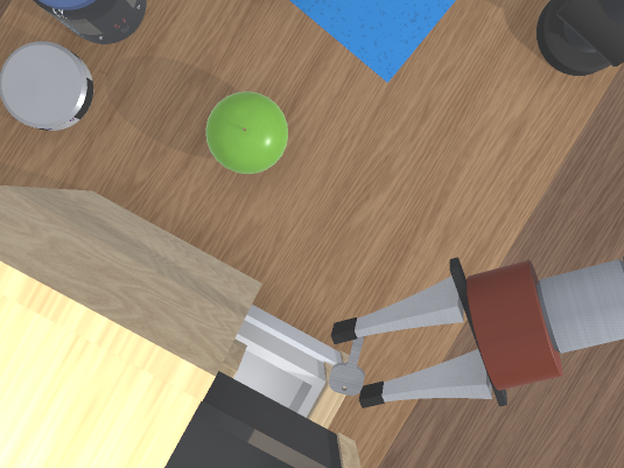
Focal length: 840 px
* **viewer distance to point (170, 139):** 86.5 centimetres
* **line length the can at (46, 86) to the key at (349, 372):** 44.3 centimetres
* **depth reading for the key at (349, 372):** 58.8 centimetres
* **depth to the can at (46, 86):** 82.7 centimetres
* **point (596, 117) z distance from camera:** 158.5 centimetres
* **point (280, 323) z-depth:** 83.3 centimetres
